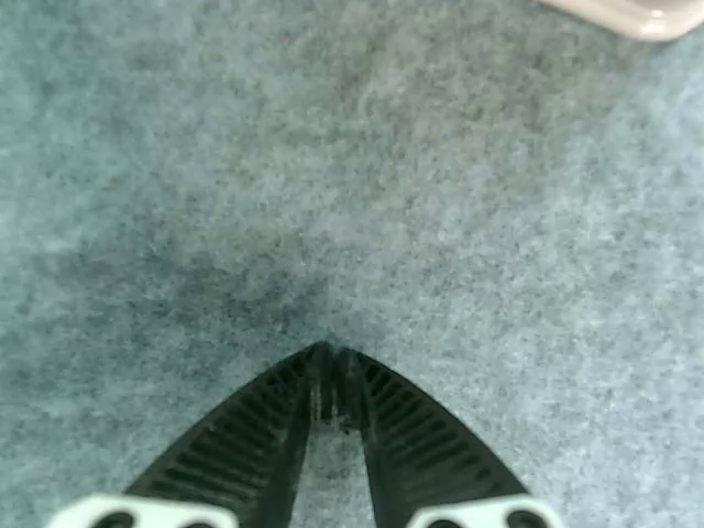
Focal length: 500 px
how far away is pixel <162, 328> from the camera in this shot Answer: That's 14.7 centimetres.
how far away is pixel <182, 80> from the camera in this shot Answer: That's 14.6 centimetres.
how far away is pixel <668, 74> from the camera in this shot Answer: That's 14.4 centimetres.
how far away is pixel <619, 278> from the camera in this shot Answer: That's 14.5 centimetres.
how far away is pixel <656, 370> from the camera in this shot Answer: That's 14.6 centimetres.
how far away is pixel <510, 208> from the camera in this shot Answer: That's 14.5 centimetres.
